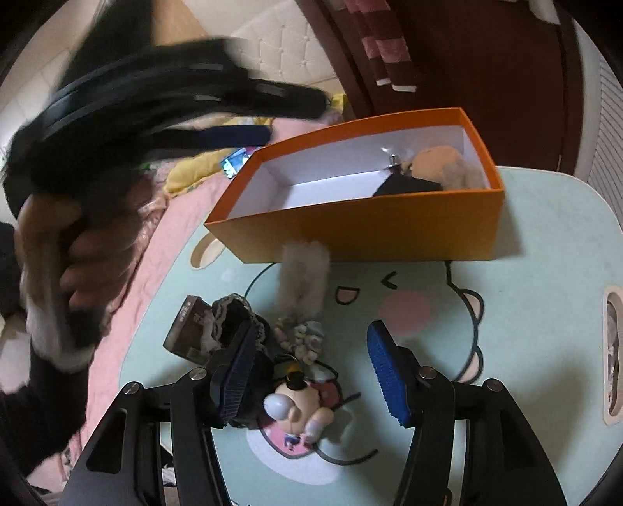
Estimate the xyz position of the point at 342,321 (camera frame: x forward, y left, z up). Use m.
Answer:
(0.176, -0.025, -0.044)

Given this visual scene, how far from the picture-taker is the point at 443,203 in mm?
127

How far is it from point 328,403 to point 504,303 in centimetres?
14.1

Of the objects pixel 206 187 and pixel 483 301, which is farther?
pixel 206 187

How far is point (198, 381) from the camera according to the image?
0.228 feet

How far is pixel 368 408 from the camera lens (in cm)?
12.9

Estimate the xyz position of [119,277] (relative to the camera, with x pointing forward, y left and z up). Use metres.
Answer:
(0.100, 0.104, -0.008)

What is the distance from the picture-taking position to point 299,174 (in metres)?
0.30

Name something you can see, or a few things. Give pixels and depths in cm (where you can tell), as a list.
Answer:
- grey fur pompom (306, 276): 17.6 cm
- bead bracelet (302, 339)
- round mint table (545, 273)
- brown card box (189, 327): 18.0 cm
- small figurine (296, 405): 11.9 cm

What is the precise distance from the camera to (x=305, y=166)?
28.5 centimetres

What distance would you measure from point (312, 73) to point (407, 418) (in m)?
0.92

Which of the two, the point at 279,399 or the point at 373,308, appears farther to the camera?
the point at 373,308

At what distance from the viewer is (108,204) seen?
81 mm

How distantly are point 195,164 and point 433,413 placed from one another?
1.02 m

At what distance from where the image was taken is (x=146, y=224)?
84.2 cm

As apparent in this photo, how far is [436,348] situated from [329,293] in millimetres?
96

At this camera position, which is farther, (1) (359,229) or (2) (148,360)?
(2) (148,360)

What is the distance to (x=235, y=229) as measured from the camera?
211mm
